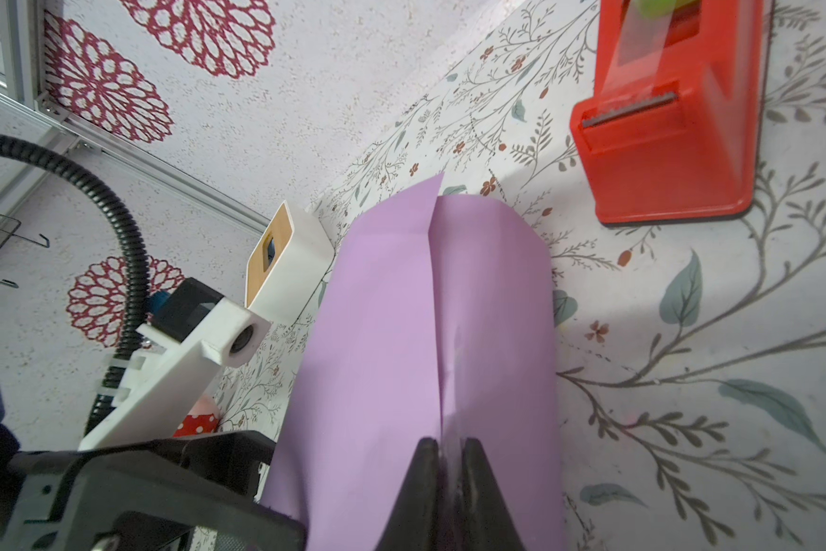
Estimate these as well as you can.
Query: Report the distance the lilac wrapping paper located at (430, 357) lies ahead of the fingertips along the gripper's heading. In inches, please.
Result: 1 in
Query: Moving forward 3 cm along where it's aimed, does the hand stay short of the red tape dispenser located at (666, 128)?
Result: Yes
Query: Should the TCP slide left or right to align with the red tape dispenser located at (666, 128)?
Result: Right
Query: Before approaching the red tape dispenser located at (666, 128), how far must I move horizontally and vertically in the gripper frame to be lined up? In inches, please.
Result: Right by 3 in, then up by 3 in
